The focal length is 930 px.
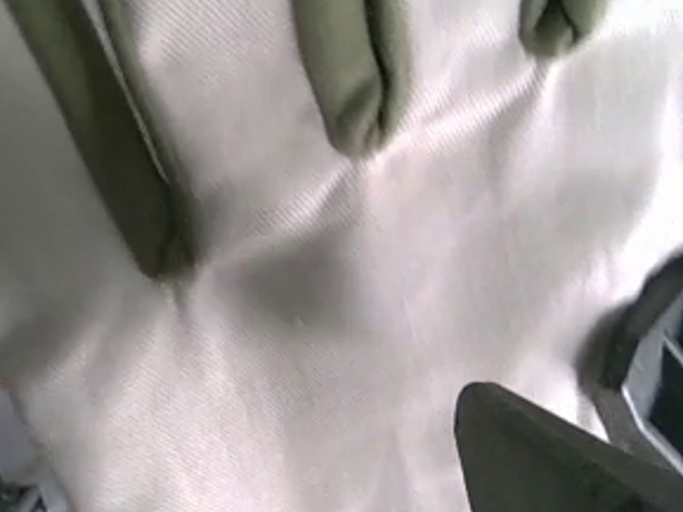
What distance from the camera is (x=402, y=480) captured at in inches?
7.67

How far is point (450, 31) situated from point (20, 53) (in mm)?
67

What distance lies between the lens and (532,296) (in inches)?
7.45

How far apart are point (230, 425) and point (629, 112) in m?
0.093

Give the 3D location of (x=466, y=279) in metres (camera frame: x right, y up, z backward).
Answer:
(0.023, -0.005, -0.180)

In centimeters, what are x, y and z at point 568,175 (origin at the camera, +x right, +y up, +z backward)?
(4.1, 1.5, -18.1)

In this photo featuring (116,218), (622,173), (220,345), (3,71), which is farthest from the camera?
(622,173)

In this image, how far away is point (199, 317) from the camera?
0.504 feet

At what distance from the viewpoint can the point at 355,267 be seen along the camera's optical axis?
6.49 inches

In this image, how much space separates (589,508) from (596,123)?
3.58 inches

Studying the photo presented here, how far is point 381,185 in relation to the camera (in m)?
0.160

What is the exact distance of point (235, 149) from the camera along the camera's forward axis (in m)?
0.137

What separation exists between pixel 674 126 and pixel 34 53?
126 mm

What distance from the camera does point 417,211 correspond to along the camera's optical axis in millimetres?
167

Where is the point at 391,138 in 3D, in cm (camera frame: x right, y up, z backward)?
(0.7, 1.9, -15.4)

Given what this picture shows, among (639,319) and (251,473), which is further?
(639,319)

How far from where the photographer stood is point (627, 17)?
6.54 inches

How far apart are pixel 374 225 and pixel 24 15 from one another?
0.072 meters

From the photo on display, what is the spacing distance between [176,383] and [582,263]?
85 millimetres

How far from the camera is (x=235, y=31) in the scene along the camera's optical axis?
5.03 inches

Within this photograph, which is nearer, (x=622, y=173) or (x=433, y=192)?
(x=433, y=192)

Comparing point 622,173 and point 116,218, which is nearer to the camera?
point 116,218

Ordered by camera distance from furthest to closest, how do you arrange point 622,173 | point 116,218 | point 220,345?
point 622,173
point 220,345
point 116,218
